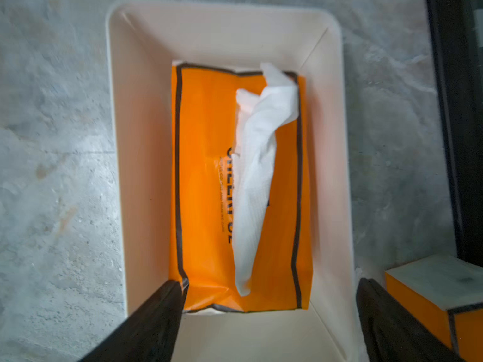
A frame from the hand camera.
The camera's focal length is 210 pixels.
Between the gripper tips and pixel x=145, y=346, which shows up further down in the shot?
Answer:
In the shot, pixel x=145, y=346 appears further down.
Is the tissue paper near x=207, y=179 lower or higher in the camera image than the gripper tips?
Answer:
In the camera image, the tissue paper near x=207, y=179 appears higher than the gripper tips.
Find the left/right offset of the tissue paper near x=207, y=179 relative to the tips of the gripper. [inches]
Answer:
1.7 in left, more or less.
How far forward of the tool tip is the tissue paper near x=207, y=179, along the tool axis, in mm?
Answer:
Still 68 mm.
